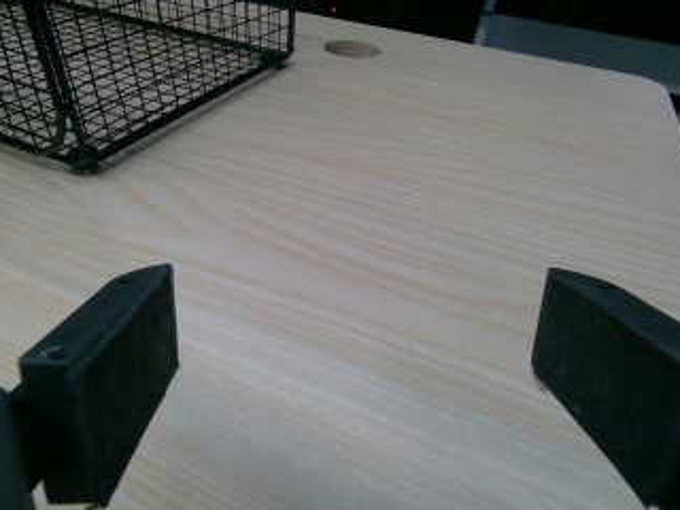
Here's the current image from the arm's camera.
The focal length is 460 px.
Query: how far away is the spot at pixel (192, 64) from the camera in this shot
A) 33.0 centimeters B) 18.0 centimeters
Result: A
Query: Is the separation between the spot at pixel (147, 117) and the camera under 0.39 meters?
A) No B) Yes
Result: B
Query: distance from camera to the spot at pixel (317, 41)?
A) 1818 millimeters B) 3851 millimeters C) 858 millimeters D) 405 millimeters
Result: D
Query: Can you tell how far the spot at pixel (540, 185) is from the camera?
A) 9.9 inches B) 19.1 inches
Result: A
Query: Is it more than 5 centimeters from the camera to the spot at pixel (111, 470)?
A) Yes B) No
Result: A
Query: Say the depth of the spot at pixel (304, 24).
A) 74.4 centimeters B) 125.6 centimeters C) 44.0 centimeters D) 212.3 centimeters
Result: C
